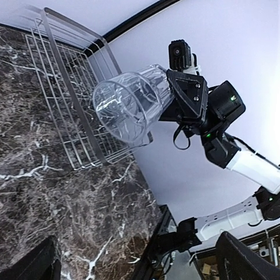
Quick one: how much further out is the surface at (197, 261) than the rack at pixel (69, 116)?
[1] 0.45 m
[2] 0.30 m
2
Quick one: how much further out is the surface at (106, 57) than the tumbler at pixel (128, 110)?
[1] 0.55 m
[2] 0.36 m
1
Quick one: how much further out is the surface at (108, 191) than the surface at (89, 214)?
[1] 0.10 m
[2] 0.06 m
1
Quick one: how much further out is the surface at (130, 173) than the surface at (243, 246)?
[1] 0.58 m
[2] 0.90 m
1
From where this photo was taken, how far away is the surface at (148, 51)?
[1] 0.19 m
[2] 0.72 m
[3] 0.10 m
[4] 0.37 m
2
